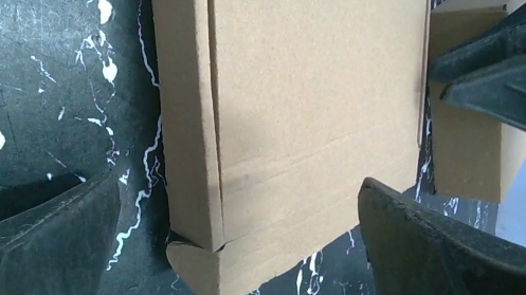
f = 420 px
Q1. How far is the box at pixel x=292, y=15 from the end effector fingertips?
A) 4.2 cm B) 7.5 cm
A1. B)

